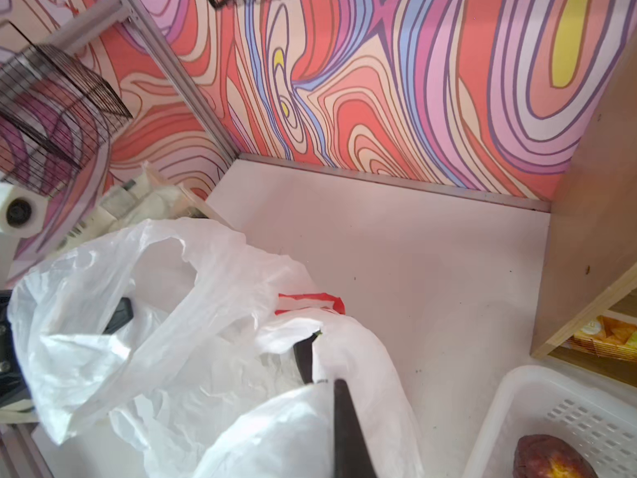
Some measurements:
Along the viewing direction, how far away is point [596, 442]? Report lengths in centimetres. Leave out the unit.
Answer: 25.5
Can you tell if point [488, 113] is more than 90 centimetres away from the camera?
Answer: Nope.
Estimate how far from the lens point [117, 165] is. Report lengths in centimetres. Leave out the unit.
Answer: 63.9
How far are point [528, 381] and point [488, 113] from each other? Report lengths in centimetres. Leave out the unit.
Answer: 34.8
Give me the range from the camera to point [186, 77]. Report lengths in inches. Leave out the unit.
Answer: 27.1
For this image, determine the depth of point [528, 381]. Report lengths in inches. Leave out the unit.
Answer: 10.1
